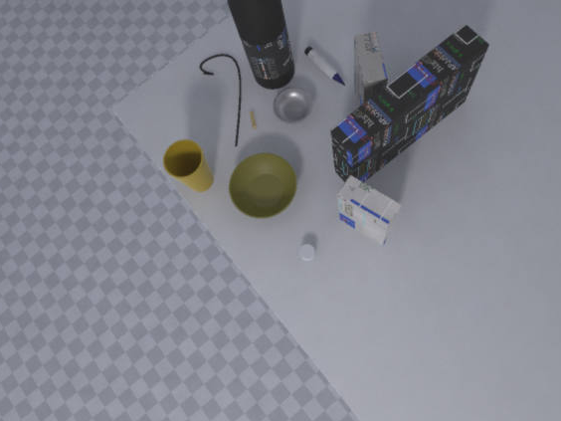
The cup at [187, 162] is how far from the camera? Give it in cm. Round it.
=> 98 cm.
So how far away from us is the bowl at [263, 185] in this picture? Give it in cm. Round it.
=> 98 cm.
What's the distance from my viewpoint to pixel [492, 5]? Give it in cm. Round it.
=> 103 cm.
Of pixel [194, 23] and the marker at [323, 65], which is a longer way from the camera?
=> Pixel [194, 23].
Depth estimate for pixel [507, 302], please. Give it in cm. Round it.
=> 87 cm.
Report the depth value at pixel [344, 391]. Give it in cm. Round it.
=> 86 cm.
